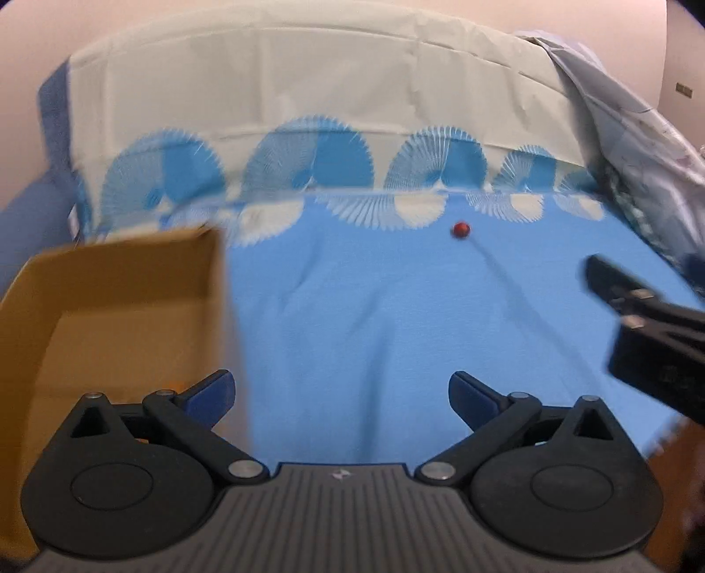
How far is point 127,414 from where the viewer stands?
0.262 ft

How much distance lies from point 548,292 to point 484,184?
0.39 meters

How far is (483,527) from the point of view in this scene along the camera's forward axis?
4.2 cm

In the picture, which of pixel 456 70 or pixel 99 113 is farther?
pixel 456 70

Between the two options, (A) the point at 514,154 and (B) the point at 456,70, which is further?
(A) the point at 514,154

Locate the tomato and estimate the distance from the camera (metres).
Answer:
[461, 228], 0.562 metres

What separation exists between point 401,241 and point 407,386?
0.28 m

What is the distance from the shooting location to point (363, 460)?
270 mm

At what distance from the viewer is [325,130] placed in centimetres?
58.6

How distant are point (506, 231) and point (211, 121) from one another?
2.008 ft

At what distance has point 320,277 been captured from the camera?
46.7 centimetres

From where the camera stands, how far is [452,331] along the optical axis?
1.296ft

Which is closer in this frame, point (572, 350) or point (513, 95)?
point (572, 350)

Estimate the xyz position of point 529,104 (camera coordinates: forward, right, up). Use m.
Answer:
(0.657, 0.488, 0.501)

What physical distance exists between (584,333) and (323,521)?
49.9 cm

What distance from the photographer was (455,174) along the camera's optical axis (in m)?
0.70

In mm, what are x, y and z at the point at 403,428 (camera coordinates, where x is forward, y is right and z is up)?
(296, 57, -129)

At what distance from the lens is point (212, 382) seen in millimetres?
119
